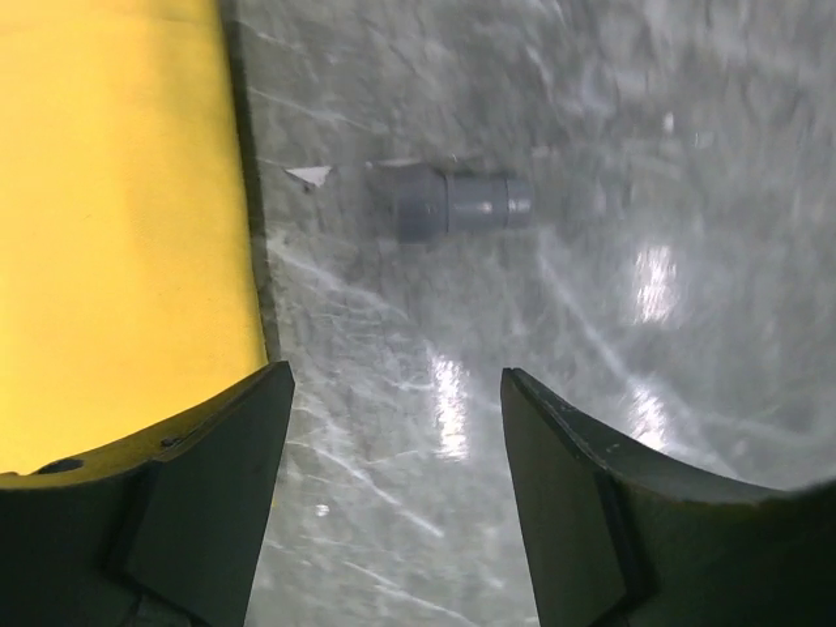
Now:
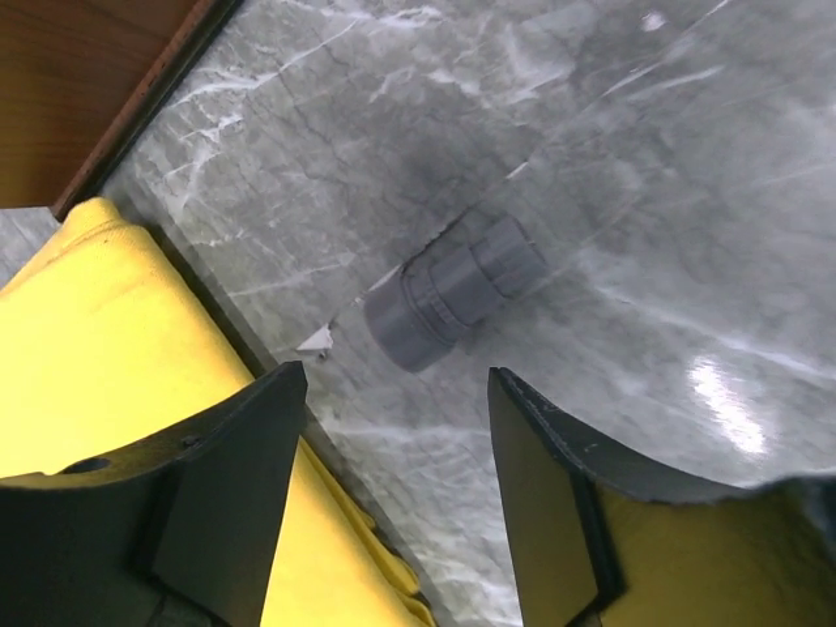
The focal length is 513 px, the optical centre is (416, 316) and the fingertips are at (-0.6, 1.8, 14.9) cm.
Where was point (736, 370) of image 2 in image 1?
[584, 350]
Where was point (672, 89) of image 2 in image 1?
[653, 167]
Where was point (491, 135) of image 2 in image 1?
[539, 117]
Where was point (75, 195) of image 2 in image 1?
out of view
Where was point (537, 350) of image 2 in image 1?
[476, 276]
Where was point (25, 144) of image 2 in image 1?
out of view
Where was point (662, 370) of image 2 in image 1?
[544, 329]
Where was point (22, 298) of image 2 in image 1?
out of view
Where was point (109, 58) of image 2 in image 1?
out of view
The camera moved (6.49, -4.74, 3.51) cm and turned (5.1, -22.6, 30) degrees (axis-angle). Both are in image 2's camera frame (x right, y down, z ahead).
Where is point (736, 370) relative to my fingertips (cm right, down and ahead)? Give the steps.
Match in image 1: (584, 350)
Lens distortion: small
With the camera's turn undone = (584, 350) rotated by (-5.1, 22.6, -30) degrees = (854, 236)
Disparity in y = 236 - 370 = -134 px
Pixels from centre = 236 - 316 = -80 px
Depth = (focal length * move down - pixels from centre * move ahead) / disparity = (513 * (-4.74) - (-80) * 3.51) / (-134) = (-2431.62 - (-280.8)) / (-134) = -2150.82 / (-134) = 16.1 cm
Right of the camera = (x - centre x) * depth / focal length = (736 - 416) * 16.1 / 513 = 10.0 cm
Down from the camera = (y - centre y) * depth / focal length = (370 - 316) * 16.1 / 513 = 1.7 cm
Offset = (right, down, depth) - fingertips = (10.0, 1.7, 16.1) - (-0.6, 1.8, 14.9) = (10.6, -0.1, 1.2) cm
Between the fingers? no
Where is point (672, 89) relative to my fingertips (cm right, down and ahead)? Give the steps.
Match in image 1: (653, 167)
Lens distortion: small
With the camera's turn undone = (653, 167) rotated by (-5.1, 22.6, -30) degrees = (805, 1)
Disparity in x = 805 - 672 = 133 px
Pixels from centre = 805 - 416 = 389 px
Depth = (focal length * move right - pixels from centre * move ahead) / disparity = (513 * 6.49 - 389 * 3.51) / 133 = (3329.37 - 1365.39) / 133 = 1963.98 / 133 = 14.8 cm
Right of the camera = (x - centre x) * depth / focal length = (672 - 416) * 14.8 / 513 = 7.4 cm
Down from the camera = (y - centre y) * depth / focal length = (89 - 316) * 14.8 / 513 = -6.5 cm
Offset = (right, down, depth) - fingertips = (7.4, -6.5, 14.8) - (-0.6, 1.8, 14.9) = (8.0, -8.3, -0.1) cm
Between the fingers? no
